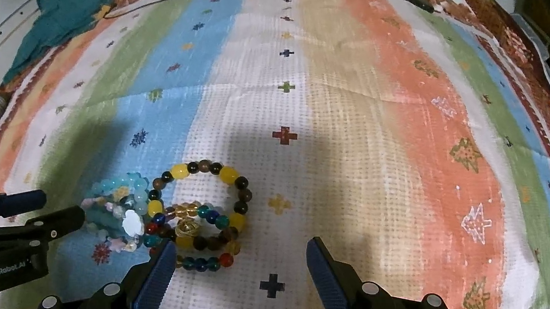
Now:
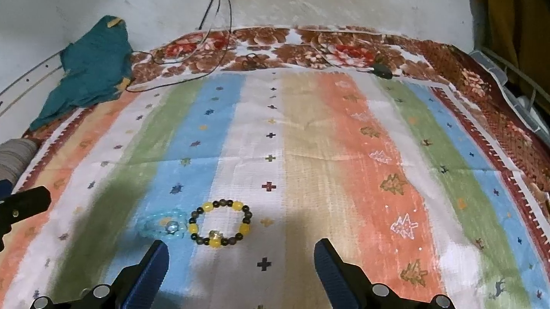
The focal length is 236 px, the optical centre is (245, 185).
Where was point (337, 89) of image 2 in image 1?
[371, 9]
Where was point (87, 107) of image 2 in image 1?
[60, 45]
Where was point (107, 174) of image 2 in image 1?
[61, 124]
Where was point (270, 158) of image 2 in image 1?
[285, 87]
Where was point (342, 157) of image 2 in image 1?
[397, 98]
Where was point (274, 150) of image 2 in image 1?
[292, 75]
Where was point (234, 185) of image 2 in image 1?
[225, 131]
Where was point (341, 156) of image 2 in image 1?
[396, 95]
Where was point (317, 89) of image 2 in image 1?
[344, 6]
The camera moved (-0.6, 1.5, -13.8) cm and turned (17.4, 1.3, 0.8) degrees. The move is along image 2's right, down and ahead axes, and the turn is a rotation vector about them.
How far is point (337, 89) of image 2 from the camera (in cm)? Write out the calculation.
Same point in image 1: (371, 9)
Lens distortion: too large to triangulate
Estimated depth: about 52.9 cm
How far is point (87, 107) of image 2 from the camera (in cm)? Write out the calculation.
Same point in image 1: (60, 45)
Lens distortion: too large to triangulate
Estimated depth: about 68.9 cm
